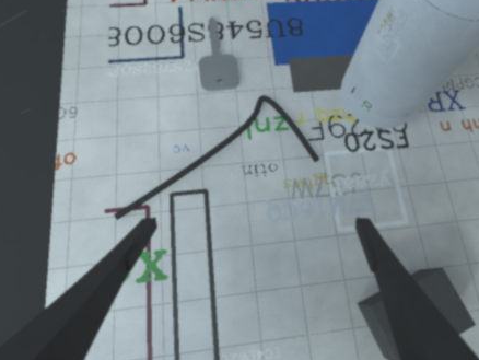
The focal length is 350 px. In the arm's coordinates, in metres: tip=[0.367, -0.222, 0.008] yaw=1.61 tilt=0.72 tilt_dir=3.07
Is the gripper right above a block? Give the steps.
Block: pixel (436, 292)
Spot straight below the gripper: (253, 244)
Offset right in the image ≈ 0.093 m
Offset up in the image ≈ -0.026 m
Image right, in the arm's axes = (cos(yaw), sin(yaw)) = (cos(1.61), sin(1.61)) = (-0.039, 0.999)
Image up, in the arm's axes = (-sin(yaw), cos(yaw)) = (-0.999, -0.039)
Move = offset right × image right + offset up × image up = 0.093 × (-0.039, 0.999) + (-0.026) × (-0.999, -0.039) = (0.022, 0.094) m
New position = tip + move = (0.367, -0.222) + (0.022, 0.094) = (0.389, -0.128) m
Length of the move = √(0.022² + 0.094²) = 0.097 m
Lined up (within 0.02 m)? 0.097 ≥ 0.02, so no
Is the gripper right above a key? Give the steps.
Key: pixel (218, 66)
Spot straight below the gripper: (253, 244)
Offset right in the image ≈ -0.026 m
Offset up in the image ≈ 0.118 m
Image right, in the arm's axes = (cos(yaw), sin(yaw)) = (cos(1.61), sin(1.61)) = (-0.039, 0.999)
Image up, in the arm's axes = (-sin(yaw), cos(yaw)) = (-0.999, -0.039)
Move = offset right × image right + offset up × image up = -0.026 × (-0.039, 0.999) + 0.118 × (-0.999, -0.039) = (-0.117, -0.031) m
New position = tip + move = (0.367, -0.222) + (-0.117, -0.031) = (0.250, -0.253) m
Length of the move = √((-0.117)² + (-0.031)²) = 0.121 m
Lined up (within 0.02 m)? 0.121 ≥ 0.02, so no
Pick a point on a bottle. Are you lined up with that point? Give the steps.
Bottle: pixel (431, 30)
Spot straight below the gripper: (253, 244)
Offset right in the image ≈ 0.072 m
Offset up in the image ≈ 0.080 m
Image right, in the arm's axes = (cos(yaw), sin(yaw)) = (cos(1.61), sin(1.61)) = (-0.039, 0.999)
Image up, in the arm's axes = (-sin(yaw), cos(yaw)) = (-0.999, -0.039)
Move = offset right × image right + offset up × image up = 0.072 × (-0.039, 0.999) + 0.080 × (-0.999, -0.039) = (-0.083, 0.069) m
New position = tip + move = (0.367, -0.222) + (-0.083, 0.069) = (0.284, -0.153) m
Length of the move = √((-0.083)² + 0.069²) = 0.108 m
Lined up (within 0.02 m)? 0.108 ≥ 0.02, so no
